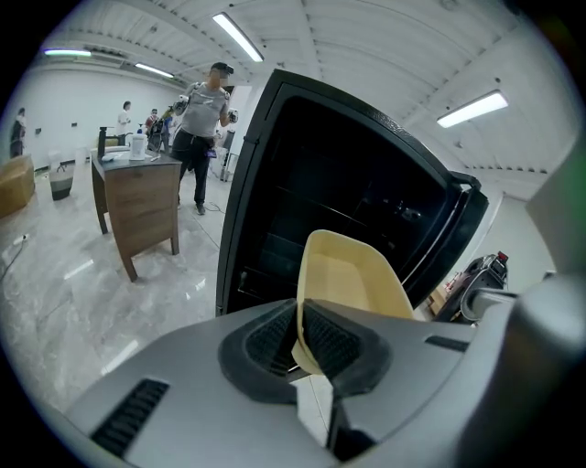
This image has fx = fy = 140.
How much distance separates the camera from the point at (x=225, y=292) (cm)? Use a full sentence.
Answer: The z-distance from the camera to the point at (x=225, y=292) is 29.2 cm.
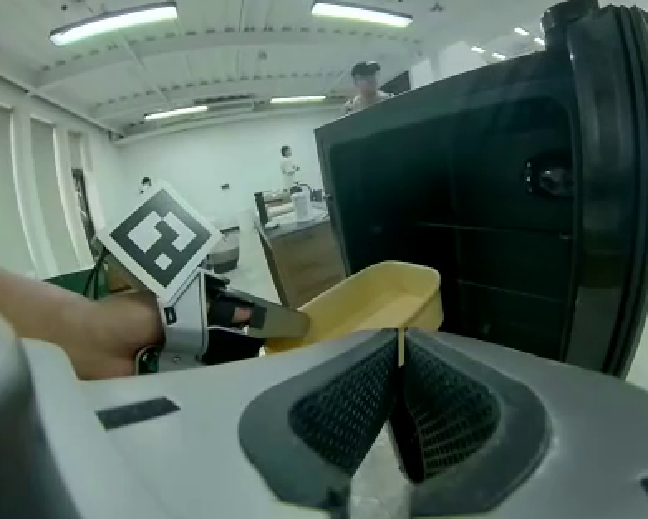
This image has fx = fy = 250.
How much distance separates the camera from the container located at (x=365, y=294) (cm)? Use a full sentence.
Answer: The z-distance from the camera to the container located at (x=365, y=294) is 30.4 cm.
